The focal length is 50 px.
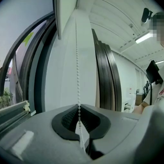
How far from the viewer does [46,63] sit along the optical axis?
0.564 ft

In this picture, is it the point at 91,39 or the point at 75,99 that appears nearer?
the point at 75,99

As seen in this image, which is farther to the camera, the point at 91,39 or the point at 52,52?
the point at 91,39

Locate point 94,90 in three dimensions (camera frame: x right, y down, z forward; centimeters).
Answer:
(5.9, 4.0, 23.5)

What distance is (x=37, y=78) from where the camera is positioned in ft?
0.48

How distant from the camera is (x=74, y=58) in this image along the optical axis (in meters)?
0.22

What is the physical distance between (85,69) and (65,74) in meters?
0.10

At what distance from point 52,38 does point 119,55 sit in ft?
9.20

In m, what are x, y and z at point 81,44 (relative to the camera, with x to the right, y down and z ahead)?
(-0.001, -0.213, 0.237)

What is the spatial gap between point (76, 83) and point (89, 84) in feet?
0.21

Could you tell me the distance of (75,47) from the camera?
228 mm

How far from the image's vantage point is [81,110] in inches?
3.69

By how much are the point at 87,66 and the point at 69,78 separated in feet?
0.35

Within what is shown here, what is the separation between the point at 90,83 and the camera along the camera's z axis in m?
0.23

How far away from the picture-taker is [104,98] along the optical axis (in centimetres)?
31.4

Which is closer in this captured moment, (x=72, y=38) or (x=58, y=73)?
(x=58, y=73)

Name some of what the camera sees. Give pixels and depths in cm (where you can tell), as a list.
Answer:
- blind (66, 14)
- person (163, 93)
- pale wall (63, 80): 20.4 cm
- white bead chain (78, 63)
- ceiling light (144, 37)

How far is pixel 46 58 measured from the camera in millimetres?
168
